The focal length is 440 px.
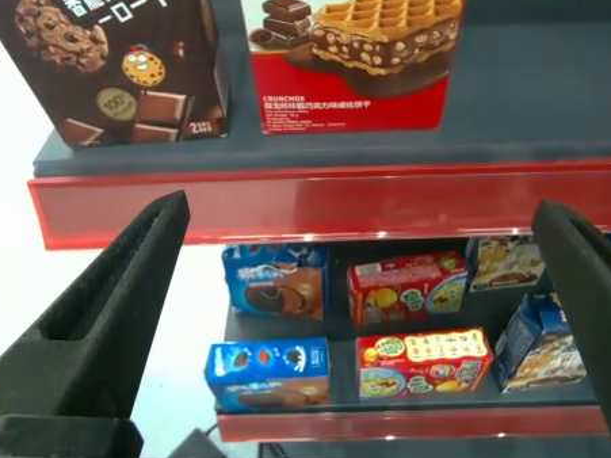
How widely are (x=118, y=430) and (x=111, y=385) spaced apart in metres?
0.019

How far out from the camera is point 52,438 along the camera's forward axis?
6.4 cm

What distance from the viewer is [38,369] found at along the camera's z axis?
74mm

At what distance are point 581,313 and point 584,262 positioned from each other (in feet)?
0.040

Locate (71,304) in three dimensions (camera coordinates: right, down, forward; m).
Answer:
(-0.045, 0.015, 0.087)

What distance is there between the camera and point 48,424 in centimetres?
6.5

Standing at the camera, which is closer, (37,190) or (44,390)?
(44,390)

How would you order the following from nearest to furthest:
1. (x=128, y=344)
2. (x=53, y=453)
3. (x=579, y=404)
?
(x=53, y=453)
(x=128, y=344)
(x=579, y=404)

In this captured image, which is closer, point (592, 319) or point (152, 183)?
point (592, 319)

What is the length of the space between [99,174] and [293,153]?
0.110m

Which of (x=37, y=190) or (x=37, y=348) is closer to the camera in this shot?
(x=37, y=348)

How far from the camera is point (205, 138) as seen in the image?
0.255m

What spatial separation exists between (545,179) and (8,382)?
241mm

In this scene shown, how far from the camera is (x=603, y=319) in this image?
9.2 cm

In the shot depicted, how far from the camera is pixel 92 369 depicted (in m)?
0.078

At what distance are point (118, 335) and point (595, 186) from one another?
0.241 meters

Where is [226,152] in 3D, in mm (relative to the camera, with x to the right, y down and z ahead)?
(-42, -42, 246)

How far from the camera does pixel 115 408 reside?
0.086 meters

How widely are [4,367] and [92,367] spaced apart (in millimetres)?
13

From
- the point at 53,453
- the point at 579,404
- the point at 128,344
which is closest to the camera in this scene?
the point at 53,453

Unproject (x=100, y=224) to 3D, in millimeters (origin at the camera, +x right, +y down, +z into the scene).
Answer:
(-118, -3, 263)

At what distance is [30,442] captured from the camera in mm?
63

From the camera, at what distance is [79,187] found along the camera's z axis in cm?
25.3
